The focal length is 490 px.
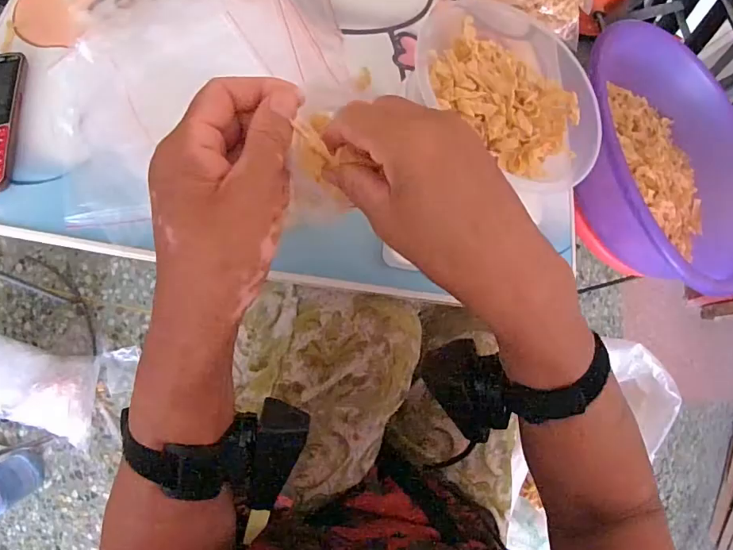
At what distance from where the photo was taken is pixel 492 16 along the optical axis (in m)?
0.465

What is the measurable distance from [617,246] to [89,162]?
55.1cm

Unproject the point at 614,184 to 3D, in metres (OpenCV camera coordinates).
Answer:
(0.258, -0.089, 0.455)

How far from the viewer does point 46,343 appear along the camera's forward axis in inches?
29.07

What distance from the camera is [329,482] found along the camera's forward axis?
14.25 inches

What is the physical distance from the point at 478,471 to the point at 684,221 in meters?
0.469

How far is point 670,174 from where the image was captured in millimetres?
568

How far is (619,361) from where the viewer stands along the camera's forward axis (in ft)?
1.998

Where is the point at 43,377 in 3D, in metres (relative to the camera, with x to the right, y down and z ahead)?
(-0.503, 0.172, 0.638)

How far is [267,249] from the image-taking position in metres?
0.218

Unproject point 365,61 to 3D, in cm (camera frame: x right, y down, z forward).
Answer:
(0.1, -19.2, 41.3)

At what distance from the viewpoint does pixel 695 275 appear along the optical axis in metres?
0.452

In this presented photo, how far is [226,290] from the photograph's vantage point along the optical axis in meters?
0.209

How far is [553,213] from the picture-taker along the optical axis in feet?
1.383
